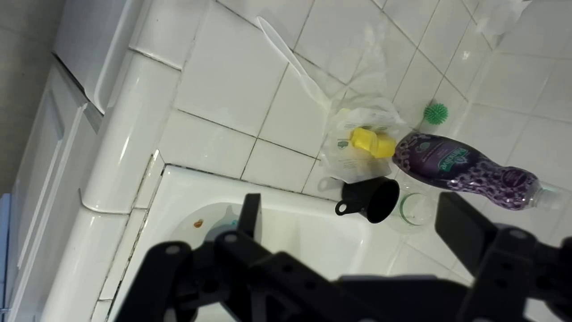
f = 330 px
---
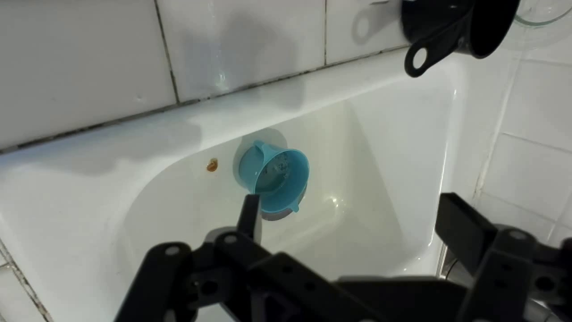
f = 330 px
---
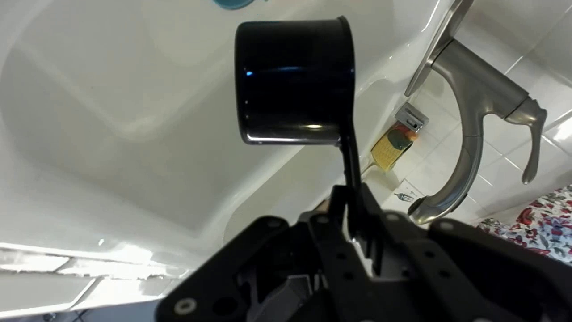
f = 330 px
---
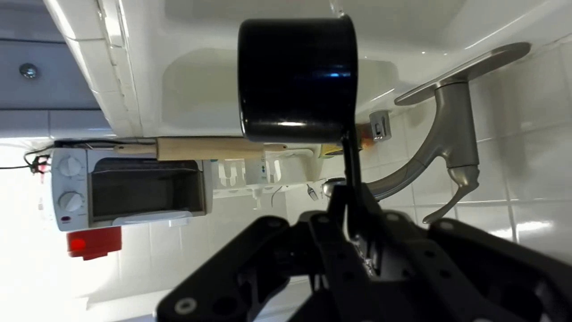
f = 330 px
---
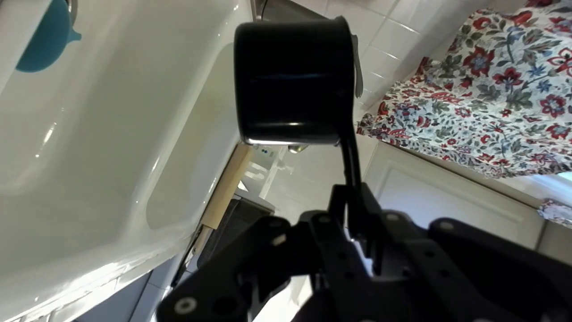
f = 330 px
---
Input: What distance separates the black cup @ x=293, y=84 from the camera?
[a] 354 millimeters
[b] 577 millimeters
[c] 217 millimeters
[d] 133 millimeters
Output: d
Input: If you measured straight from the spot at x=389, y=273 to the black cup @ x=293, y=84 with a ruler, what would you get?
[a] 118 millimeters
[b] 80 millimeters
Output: b
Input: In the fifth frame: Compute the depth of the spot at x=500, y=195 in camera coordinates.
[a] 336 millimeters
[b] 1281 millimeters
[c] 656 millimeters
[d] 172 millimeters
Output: b
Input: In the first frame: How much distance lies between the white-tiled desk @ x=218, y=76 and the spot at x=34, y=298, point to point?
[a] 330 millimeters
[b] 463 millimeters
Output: a
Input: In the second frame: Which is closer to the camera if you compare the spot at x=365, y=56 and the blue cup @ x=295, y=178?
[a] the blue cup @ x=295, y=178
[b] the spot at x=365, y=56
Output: b
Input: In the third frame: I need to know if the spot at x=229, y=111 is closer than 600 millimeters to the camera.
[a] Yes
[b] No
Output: a
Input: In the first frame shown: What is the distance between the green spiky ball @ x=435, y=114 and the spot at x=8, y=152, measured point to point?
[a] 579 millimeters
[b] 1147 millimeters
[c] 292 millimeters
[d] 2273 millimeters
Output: b
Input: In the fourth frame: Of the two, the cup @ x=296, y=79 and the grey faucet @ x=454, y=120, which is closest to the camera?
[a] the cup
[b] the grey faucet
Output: a
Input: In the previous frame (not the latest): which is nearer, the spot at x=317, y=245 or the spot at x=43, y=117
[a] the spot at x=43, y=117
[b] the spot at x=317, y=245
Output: b
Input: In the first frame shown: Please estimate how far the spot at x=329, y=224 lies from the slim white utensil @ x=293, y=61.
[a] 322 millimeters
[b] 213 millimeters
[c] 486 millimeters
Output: a
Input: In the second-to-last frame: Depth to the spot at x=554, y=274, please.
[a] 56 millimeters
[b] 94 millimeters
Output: b
